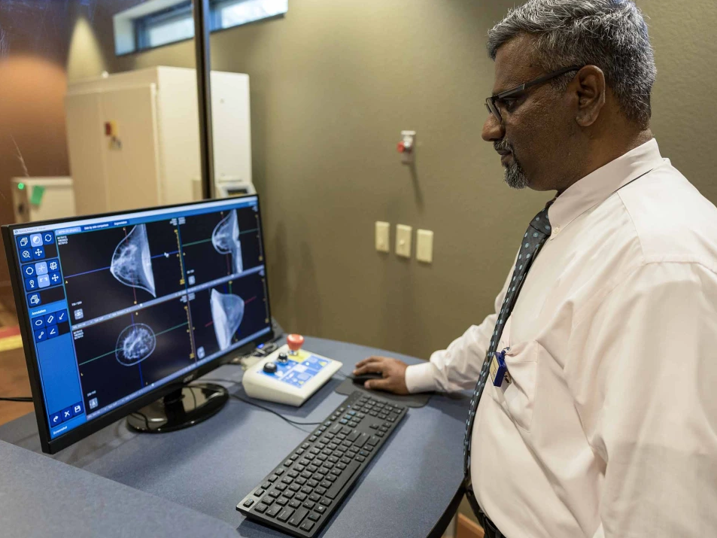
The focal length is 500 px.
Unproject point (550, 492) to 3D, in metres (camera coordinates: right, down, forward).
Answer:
(0.31, 0.36, 0.81)

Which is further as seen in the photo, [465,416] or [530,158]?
[465,416]

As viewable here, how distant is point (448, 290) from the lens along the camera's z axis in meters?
2.02

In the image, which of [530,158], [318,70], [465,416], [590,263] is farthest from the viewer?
[318,70]

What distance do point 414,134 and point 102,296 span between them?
1391 mm

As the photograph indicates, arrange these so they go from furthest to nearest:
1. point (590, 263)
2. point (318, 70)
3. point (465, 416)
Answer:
1. point (318, 70)
2. point (465, 416)
3. point (590, 263)

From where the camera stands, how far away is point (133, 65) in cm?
258

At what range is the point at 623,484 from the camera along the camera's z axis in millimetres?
642

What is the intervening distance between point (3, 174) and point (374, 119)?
4.44ft

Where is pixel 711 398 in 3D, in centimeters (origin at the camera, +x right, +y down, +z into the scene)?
(44, 16, 60)

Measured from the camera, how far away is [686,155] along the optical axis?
53.6 inches

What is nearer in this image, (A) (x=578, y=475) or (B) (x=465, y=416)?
(A) (x=578, y=475)

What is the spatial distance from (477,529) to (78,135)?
244 cm

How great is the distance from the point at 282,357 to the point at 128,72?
1.71 meters

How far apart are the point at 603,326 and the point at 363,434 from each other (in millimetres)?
572

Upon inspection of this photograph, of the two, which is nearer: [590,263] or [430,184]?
[590,263]

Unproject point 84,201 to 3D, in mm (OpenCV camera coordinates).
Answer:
(-1321, -327, 2457)

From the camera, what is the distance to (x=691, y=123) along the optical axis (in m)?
1.34

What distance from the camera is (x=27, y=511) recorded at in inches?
22.6

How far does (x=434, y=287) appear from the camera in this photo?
206 cm

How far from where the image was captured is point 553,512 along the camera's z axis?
793mm

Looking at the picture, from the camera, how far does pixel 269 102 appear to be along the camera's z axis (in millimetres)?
2647

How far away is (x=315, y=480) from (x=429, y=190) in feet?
4.43
